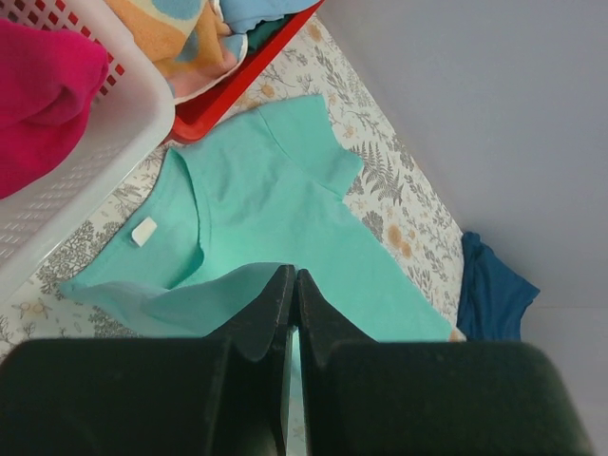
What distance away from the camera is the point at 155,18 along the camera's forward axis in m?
0.32

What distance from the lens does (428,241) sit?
0.72m

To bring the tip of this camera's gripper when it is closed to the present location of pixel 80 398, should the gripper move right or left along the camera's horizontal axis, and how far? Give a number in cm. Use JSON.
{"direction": "left", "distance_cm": 1.6}

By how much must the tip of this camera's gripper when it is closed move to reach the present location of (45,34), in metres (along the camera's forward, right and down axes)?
(0.071, -0.149, -0.136)

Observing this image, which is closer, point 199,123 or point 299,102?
point 199,123

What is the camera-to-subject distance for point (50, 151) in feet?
0.88

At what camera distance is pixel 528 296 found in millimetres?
840

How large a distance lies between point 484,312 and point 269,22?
665 mm

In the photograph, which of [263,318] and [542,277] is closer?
[263,318]

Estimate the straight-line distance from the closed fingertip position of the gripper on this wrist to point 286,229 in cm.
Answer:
32.8

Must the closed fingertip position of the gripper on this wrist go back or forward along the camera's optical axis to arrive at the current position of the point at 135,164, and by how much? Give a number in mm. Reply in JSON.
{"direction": "forward", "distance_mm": 105}

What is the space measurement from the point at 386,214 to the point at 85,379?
627 mm

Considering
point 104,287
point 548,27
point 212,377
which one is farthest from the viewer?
point 548,27

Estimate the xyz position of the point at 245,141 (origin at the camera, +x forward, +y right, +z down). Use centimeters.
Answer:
(45.0, -6.2, -10.9)

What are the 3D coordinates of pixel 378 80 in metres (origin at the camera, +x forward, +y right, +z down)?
(0.663, 0.147, -0.270)

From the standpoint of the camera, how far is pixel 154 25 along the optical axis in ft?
1.03

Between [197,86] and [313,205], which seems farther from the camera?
[313,205]

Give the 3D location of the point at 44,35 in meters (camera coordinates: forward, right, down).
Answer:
(0.220, -0.151, -0.117)

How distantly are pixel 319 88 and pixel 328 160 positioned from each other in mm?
112

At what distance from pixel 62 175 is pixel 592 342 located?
104.6cm

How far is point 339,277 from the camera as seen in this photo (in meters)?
0.53

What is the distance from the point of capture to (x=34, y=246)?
209mm

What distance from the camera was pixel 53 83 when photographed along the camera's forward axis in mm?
226

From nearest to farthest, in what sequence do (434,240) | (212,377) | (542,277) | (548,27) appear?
(212,377), (548,27), (434,240), (542,277)

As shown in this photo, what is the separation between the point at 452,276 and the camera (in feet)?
2.50

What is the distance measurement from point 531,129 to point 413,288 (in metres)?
0.33

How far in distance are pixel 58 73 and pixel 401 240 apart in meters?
0.55
